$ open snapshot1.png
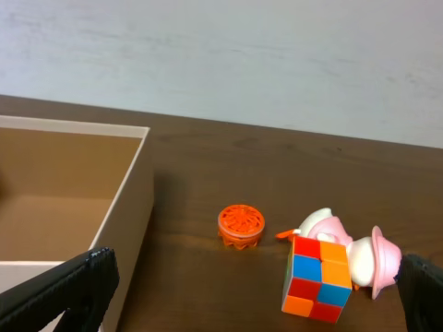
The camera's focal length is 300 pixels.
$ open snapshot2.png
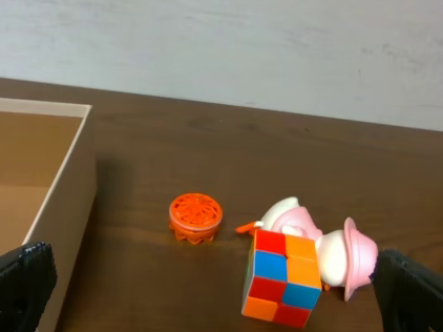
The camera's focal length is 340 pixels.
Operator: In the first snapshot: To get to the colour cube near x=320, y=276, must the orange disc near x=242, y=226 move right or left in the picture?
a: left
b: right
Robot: b
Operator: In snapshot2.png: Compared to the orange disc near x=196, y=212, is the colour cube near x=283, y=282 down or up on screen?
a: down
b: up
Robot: a
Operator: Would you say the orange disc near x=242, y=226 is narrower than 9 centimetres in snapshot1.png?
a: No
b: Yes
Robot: b
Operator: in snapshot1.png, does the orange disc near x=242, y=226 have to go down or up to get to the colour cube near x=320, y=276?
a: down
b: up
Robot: a
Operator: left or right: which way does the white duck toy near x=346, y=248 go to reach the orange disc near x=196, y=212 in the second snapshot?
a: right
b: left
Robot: b
